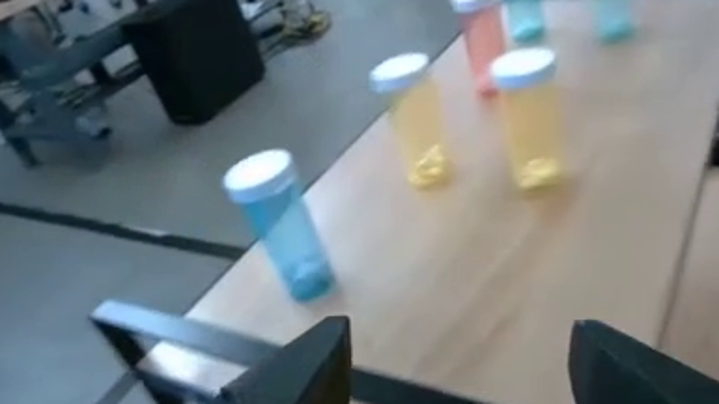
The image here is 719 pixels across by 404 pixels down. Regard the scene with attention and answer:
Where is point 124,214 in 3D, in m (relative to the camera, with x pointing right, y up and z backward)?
(-0.946, -0.054, -2.553)

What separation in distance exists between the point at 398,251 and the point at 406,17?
3437 mm

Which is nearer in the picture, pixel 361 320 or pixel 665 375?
pixel 665 375

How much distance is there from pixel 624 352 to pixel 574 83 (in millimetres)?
291

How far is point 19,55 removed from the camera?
9.660 ft

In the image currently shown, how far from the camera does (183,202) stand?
247.7 cm

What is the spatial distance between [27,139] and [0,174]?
27.2cm

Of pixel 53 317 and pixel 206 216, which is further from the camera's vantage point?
pixel 206 216

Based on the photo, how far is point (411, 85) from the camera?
0.917ft

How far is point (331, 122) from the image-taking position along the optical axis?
267.9cm

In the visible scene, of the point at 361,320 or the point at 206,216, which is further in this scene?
the point at 206,216

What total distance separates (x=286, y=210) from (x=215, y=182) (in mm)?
2367

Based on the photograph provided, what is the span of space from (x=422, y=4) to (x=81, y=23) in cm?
187.5

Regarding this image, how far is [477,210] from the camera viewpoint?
27.5 centimetres

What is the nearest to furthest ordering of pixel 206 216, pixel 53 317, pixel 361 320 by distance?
pixel 361 320 → pixel 53 317 → pixel 206 216

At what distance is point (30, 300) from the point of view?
221.9cm

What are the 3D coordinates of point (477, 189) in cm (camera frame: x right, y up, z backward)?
(5.7, 0.6, -28.9)

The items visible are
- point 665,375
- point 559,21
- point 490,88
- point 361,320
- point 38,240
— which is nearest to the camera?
point 665,375

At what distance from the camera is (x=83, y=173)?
304.5 cm

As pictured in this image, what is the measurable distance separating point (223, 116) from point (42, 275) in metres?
1.145

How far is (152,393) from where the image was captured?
267mm

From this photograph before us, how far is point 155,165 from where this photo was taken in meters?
2.856

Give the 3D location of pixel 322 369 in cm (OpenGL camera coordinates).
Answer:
(-0.5, -2.2, -8.1)
